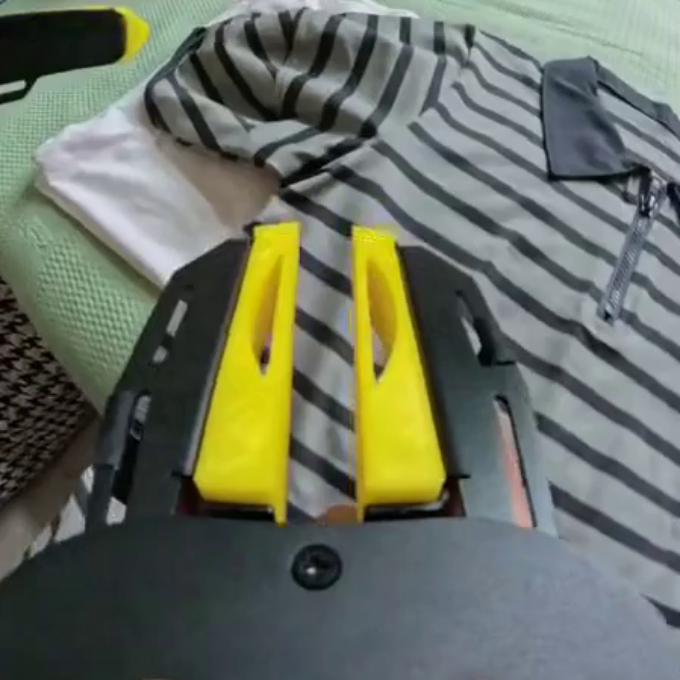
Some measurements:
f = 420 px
By how much does the camera's distance to the white garment at (117, 184) exceed its distance to the spot at (161, 415)? Use a full sentence.
Taking the spot at (161, 415) as the reference, the white garment at (117, 184) is farther away by 0.235 meters.
By how much does the camera's distance to the spot at (43, 347) exceed its distance to the spot at (438, 91)? Use a full sentence.
Taking the spot at (438, 91) as the reference, the spot at (43, 347) is farther away by 0.187 meters.
By how much does the camera's distance to the spot at (574, 112) exceed its distance to the spot at (330, 291)? Use a full sentence.
Taking the spot at (330, 291) as the reference, the spot at (574, 112) is farther away by 0.045 meters.
